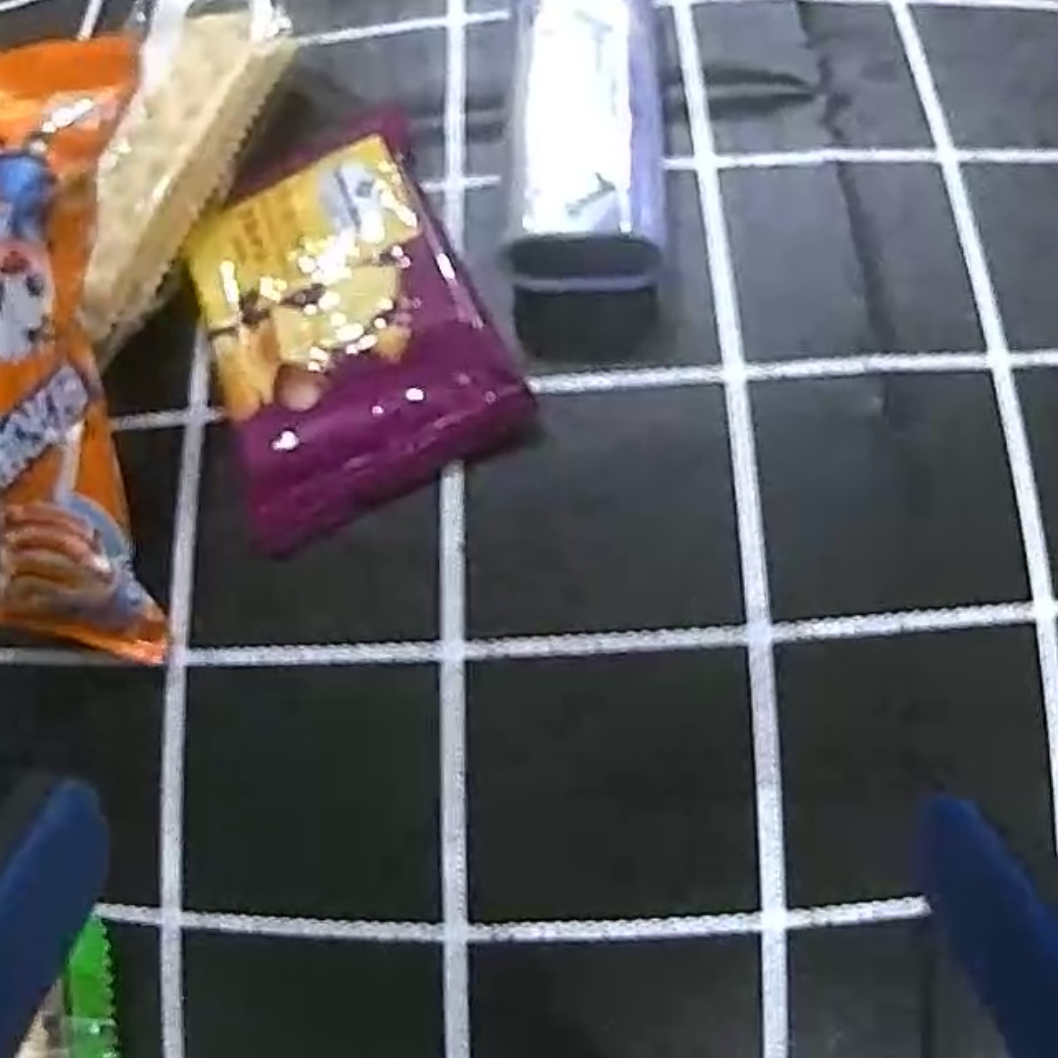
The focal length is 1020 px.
If the camera were level and pointing due south, would the red snack packet at (x=362, y=363) be toward the east or west?
Options: east | west
Answer: east
If you swept your gaze across the photo from one side edge to the other, which edge, right or left, should you start from to reach the red snack packet at (x=362, y=363) as late as possible?
Options: left | right
Answer: right
If you counted objects on each side of the photo's vertical midline, which side's count, left or right, would leave out the chip bag at (x=30, y=110)?
Options: left | right
Answer: right
